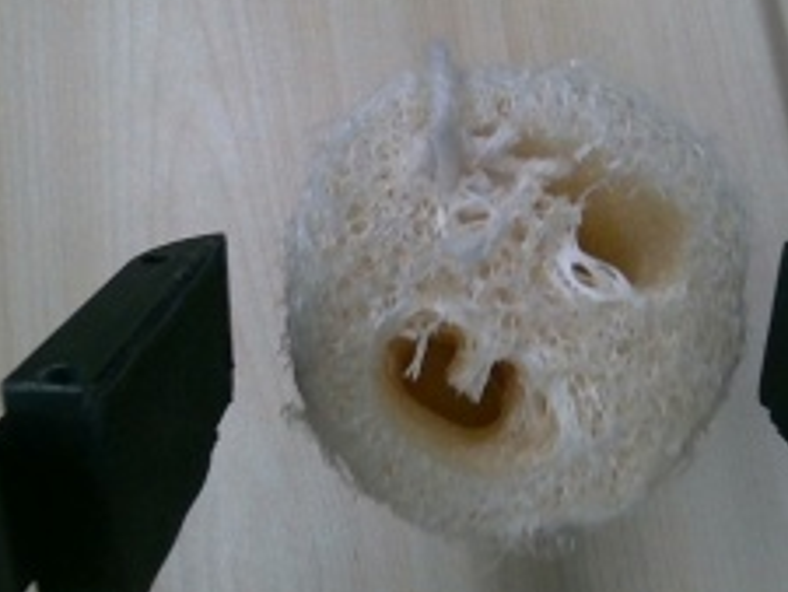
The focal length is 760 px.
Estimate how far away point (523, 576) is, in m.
0.165
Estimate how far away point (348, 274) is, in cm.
9.2
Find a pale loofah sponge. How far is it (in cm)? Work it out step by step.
Position in the image: (513, 250)
Opposite edges: (489, 539), (537, 75)
Apparent size = √((537 - 489)² + (539 - 75)²) = 466 px
True size ≈ 5.7 cm
Depth = focal length × true size / apparent size = 760 × 5.7 / 466 = 9.3 cm
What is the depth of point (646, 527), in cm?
16.4
